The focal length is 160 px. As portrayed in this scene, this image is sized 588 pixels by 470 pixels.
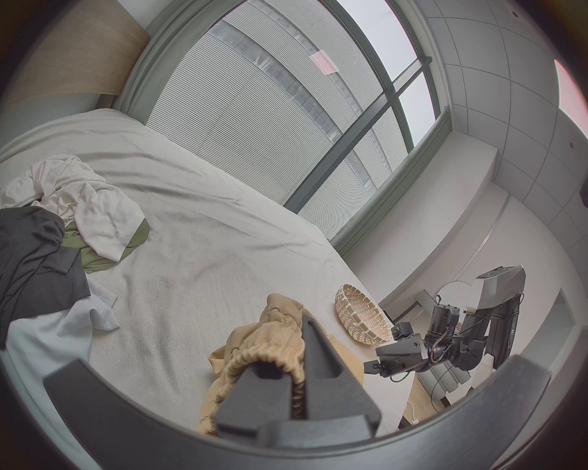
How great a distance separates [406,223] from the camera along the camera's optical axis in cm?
165.6

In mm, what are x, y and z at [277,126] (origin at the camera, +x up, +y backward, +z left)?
(812, -1048, 116)

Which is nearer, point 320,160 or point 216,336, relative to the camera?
point 216,336

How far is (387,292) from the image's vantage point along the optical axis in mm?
1597

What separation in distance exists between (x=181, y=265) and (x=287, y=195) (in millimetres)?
1275

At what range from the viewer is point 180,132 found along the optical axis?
2.595 ft

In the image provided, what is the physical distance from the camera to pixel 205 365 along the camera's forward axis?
0.168 meters

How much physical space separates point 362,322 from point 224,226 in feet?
1.711

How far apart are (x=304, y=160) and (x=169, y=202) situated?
118.3 cm

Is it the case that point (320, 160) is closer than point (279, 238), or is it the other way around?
point (279, 238)

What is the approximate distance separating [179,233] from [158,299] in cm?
18.2

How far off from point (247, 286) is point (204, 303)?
0.122 m

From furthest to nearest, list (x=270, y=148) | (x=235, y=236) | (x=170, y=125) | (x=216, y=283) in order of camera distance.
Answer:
(x=270, y=148) → (x=170, y=125) → (x=235, y=236) → (x=216, y=283)

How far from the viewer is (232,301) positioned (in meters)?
0.300

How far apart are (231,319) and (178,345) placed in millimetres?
111

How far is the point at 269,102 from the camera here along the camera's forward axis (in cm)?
91.7

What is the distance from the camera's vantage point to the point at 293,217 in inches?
50.21

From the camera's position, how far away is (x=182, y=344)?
17.0cm

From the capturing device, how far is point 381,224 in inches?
73.21

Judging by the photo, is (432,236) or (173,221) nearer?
(173,221)

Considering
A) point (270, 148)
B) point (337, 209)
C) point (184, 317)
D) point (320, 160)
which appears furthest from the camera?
point (337, 209)

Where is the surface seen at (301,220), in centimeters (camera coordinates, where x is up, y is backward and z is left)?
(12.1, -137.0, -7.4)

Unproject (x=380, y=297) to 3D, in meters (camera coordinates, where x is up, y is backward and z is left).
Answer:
(-0.731, -1.625, -1.023)
